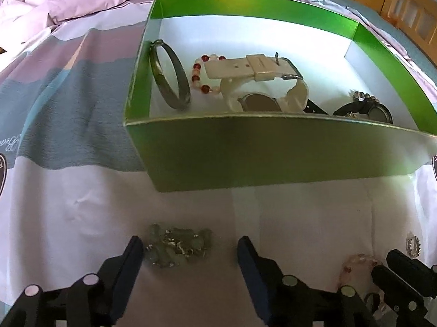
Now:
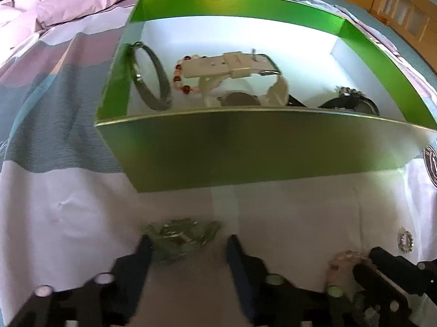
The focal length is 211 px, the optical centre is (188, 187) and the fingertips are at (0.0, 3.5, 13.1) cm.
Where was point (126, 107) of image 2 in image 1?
[148, 106]
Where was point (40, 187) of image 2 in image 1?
[56, 183]
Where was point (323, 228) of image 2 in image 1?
[338, 232]
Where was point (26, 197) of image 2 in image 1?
[40, 194]
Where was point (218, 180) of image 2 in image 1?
[239, 182]
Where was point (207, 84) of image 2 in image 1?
[230, 85]
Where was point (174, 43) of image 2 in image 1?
[190, 41]
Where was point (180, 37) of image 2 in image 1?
[196, 36]
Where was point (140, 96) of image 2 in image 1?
[162, 95]
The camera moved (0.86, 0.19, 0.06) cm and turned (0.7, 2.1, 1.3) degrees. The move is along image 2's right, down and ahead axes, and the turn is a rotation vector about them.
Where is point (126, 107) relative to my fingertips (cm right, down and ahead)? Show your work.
Match in image 1: (148, 106)
Lens distortion: too large to triangulate
Estimated depth ≈ 11.4 cm
Right of the camera ≈ -3.7 cm
Down from the camera ≈ -4.7 cm
Offset = (right, down, depth) − fingertips = (-3.7, -4.7, 11.4) − (0.0, 3.5, 13.1) = (-3.7, -8.2, -1.7) cm
Between the fingers? no
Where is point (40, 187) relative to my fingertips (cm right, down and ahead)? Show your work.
Match in image 1: (56, 183)
Lens distortion: too large to triangulate
Estimated depth ≈ 14.1 cm
Right of the camera ≈ -12.0 cm
Down from the camera ≈ 0.0 cm
Offset = (right, down, depth) − fingertips = (-12.0, 0.0, 14.1) − (0.0, 3.5, 13.1) = (-12.0, -3.5, 1.0) cm
Between the fingers? no
